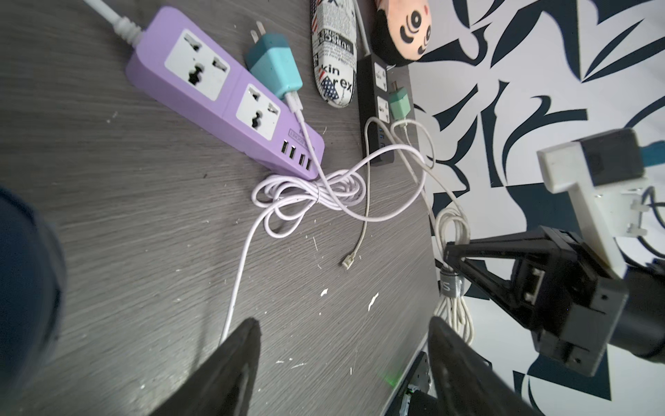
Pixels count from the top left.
Query: Is the teal charger at a distance of less than 10 centimeters from the tips of the gripper fingers?
[A] Yes
[B] No
Result: [B] No
Query: If the gripper were to line up with the mint adapter, would it shift left or right?
[A] right
[B] left
Result: [A] right
Query: How far must I push the gripper forward so the fingertips line up with the purple power strip?
[A] 5 centimeters
[B] 8 centimeters
[C] 12 centimeters
[D] 19 centimeters
Result: [C] 12 centimeters
